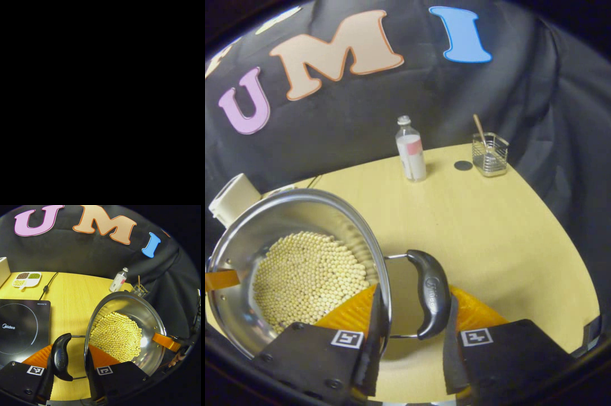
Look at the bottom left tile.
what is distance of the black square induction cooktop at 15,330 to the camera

The photo places the black square induction cooktop at 15,330 at a depth of 6.2 inches.

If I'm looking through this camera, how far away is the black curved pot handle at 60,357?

Looking through the camera, the black curved pot handle at 60,357 is about 3.2 inches away.

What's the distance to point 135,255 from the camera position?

Point 135,255 lies at roughly 19.9 inches from the camera.

